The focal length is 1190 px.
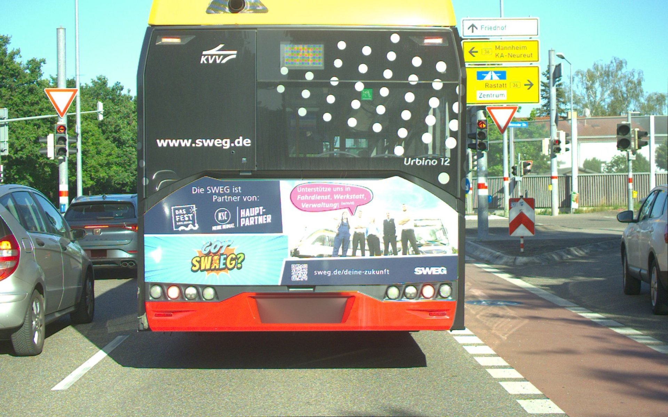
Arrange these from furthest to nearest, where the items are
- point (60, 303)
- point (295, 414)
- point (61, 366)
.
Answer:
point (60, 303), point (61, 366), point (295, 414)

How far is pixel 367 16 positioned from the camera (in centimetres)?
906

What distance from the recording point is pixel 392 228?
9080mm

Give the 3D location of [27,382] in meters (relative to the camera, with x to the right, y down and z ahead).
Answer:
(-2.40, 1.40, 9.40)

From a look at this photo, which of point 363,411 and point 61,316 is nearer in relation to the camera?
point 363,411

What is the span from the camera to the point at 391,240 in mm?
9085

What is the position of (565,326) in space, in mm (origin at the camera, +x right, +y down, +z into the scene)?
(2555, 1335, 13039)

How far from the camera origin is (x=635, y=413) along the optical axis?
319 inches

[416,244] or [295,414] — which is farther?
[416,244]

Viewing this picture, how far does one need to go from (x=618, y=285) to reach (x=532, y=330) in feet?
19.6

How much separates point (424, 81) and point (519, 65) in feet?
72.7

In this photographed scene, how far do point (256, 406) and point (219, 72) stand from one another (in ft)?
8.25

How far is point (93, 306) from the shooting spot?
13.2m

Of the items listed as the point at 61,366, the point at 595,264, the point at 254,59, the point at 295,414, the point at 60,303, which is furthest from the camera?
the point at 595,264

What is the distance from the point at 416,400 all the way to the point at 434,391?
0.36m

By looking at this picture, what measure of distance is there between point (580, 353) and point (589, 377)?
1.25 metres

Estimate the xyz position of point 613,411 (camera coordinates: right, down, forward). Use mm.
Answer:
(1925, 1410, 8133)

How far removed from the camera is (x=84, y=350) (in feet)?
37.2

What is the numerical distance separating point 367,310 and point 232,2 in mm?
2561

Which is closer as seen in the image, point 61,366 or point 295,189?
point 295,189

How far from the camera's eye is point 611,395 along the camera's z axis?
8.82 m

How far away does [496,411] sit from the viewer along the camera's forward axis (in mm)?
8158

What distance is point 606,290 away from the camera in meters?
17.5
